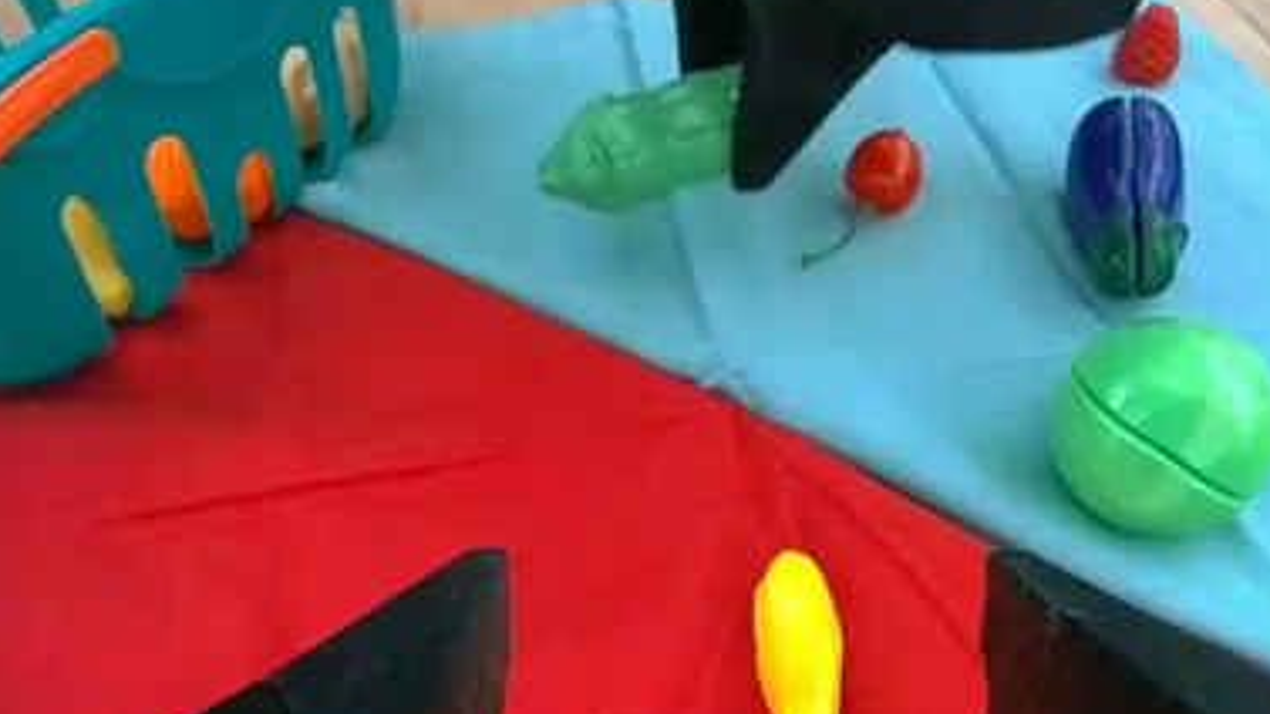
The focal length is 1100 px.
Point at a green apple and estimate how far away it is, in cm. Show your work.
Pixel: (1167, 422)
Edges: (1168, 318), (1168, 537)
Size in pixels = 537 - 318 = 219 px
Real size ≈ 4.9 cm
Distance = focal length * real size / size in pixels = 1100 * 4.9 / 219 = 24.6 cm
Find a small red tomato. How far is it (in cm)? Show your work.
Pixel: (880, 173)
Edges: (885, 129), (885, 213)
Size in pixels = 213 - 129 = 84 px
Real size ≈ 2.6 cm
Distance = focal length * real size / size in pixels = 1100 * 2.6 / 84 = 34.0 cm
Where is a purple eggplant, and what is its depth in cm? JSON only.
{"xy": [1123, 176], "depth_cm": 31.2}
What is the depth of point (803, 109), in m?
0.294
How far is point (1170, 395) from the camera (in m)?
0.234
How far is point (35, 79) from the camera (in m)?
0.243
